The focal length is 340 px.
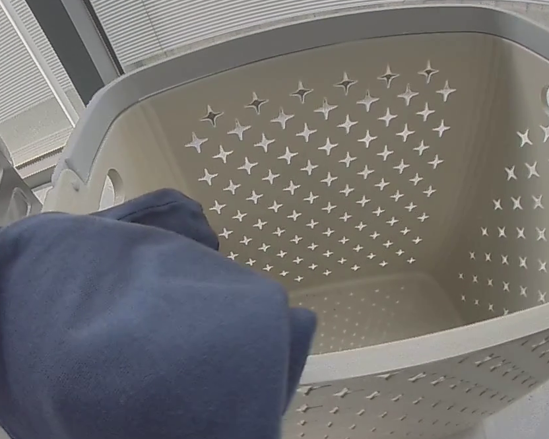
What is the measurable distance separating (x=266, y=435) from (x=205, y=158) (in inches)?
11.01

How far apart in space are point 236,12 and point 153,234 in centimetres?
84.2

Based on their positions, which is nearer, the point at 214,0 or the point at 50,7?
the point at 50,7

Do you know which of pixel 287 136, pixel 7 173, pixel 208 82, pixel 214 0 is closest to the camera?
pixel 208 82

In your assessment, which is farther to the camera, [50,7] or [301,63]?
[50,7]

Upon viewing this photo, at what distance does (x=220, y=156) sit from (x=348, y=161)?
129 mm

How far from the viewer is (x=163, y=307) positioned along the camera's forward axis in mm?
87

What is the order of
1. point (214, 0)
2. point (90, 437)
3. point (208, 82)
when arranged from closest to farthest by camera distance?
1. point (90, 437)
2. point (208, 82)
3. point (214, 0)

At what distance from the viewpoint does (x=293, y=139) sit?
13.30 inches

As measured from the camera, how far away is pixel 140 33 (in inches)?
29.98

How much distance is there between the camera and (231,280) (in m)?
0.104

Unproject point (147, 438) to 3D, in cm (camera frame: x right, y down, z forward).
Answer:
(-3.0, 5.6, 7.2)

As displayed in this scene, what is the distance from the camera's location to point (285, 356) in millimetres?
83

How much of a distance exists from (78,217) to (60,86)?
2.874 feet

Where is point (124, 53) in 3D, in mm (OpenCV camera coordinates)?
(-336, -429, 780)

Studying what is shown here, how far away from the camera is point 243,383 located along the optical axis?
7.8 centimetres

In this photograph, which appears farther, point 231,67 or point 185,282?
point 231,67

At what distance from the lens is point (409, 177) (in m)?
0.392

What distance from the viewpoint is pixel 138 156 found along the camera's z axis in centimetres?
27.7

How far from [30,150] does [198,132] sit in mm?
871

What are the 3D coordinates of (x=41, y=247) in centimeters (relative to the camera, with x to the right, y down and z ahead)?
(-7.5, 0.7, 9.5)

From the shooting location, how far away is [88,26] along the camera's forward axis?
0.651m
